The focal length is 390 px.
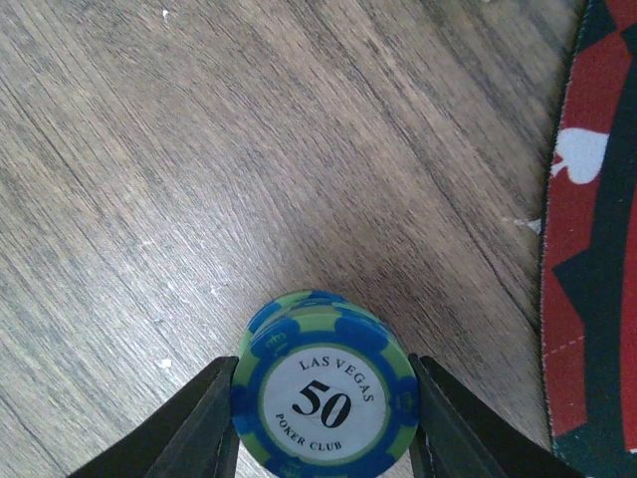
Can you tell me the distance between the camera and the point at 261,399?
0.268 feet

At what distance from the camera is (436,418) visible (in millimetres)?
70

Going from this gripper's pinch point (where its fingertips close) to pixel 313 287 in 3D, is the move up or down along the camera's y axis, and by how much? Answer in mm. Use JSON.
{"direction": "up", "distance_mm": 21}

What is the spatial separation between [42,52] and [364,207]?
0.309ft

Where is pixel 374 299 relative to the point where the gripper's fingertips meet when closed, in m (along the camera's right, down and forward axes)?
(0.014, -0.018, 0.011)

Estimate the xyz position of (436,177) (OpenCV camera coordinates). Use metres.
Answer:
(0.031, -0.016, 0.101)

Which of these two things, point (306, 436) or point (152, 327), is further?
point (152, 327)

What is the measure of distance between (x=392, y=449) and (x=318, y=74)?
90 mm

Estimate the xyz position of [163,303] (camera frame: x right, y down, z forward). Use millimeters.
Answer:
(-43, 18, 108)

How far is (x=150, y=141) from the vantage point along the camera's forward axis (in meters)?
0.103

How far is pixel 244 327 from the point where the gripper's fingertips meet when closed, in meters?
0.027

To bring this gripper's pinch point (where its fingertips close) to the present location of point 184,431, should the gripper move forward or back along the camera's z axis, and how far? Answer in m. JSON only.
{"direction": "back", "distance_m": 0.036}

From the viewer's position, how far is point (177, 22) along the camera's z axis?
0.324 ft

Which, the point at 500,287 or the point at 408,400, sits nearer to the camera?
the point at 408,400

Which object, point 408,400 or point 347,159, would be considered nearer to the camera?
point 408,400

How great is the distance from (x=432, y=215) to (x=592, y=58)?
5.3 cm

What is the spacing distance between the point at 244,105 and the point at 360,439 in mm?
84

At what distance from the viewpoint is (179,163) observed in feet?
0.339

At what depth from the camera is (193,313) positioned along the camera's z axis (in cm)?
10.8

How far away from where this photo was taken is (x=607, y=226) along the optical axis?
0.098 m

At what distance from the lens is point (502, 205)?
10.1 centimetres

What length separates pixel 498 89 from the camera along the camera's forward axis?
0.098m

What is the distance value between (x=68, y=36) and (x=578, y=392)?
0.166 meters

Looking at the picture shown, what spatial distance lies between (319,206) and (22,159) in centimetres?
8.2

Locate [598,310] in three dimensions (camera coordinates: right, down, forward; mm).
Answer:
(74, 19, 101)
